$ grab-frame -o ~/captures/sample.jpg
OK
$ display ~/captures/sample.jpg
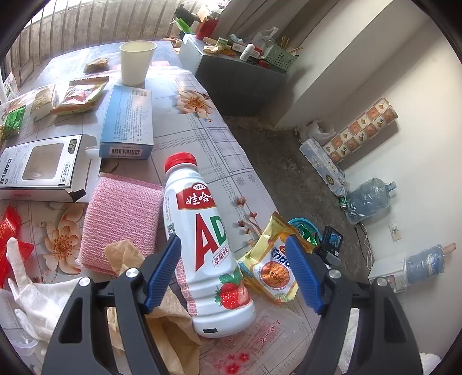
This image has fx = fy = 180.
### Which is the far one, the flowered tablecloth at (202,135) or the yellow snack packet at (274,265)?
the flowered tablecloth

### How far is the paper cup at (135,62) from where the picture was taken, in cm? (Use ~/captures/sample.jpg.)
around 21.9 centimetres

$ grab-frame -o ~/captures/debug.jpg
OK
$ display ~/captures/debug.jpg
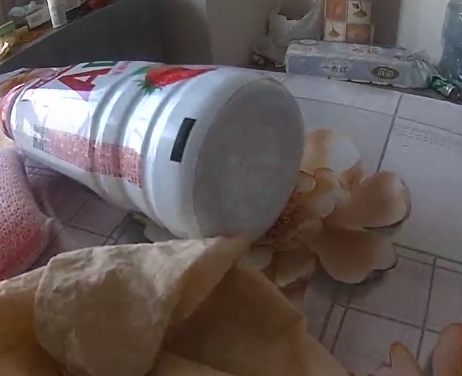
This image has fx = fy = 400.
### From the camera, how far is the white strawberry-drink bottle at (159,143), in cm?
around 12.0 centimetres

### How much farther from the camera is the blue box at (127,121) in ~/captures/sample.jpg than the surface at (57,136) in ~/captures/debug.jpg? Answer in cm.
2.4 centimetres

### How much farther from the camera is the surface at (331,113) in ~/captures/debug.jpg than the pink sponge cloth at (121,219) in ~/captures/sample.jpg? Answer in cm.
7.8 centimetres

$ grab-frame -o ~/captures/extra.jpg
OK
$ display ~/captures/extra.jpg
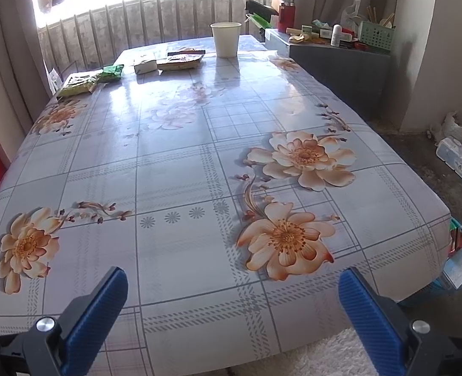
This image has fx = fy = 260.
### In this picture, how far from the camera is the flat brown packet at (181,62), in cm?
around 52.3 centimetres

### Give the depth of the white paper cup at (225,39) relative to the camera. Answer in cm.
around 55.6 centimetres

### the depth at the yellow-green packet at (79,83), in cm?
around 49.0 centimetres

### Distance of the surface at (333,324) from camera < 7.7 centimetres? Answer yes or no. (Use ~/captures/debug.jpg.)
no

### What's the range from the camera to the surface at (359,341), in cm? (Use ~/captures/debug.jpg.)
around 11.8 centimetres

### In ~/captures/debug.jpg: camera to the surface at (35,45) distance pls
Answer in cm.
around 83.3 centimetres

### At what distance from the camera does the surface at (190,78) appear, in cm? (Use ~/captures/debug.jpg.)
around 12.9 centimetres

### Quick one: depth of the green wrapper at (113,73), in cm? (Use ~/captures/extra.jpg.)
around 51.2 centimetres

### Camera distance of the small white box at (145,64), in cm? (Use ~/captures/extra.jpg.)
around 52.8 centimetres

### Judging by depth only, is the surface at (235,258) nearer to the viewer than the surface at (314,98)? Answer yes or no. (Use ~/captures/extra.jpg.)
yes

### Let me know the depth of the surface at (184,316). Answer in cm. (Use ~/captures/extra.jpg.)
around 18.1 centimetres

